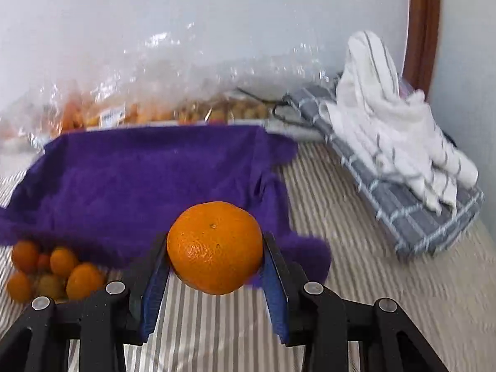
Moving the round orange citrus fruit near (x=86, y=278) away from the photo's centre by pulling: which side is the puller on, right or left?
[A] right [B] left
B
To crop this photo so the largest orange near (x=215, y=241) is cut out but the round orange citrus fruit near (x=86, y=278) stays in, which side should be trimmed: left or right?
[A] right [B] left
A
Pushed sideways the long way to the frame's border, which border does the white towel near (x=392, y=132) hit, right or left?
[A] right [B] left
B
Viewed in portrait after an anticlockwise quarter-turn, does the purple towel near (x=100, y=194) lie toward the bottom or top?
[A] bottom [B] top
A
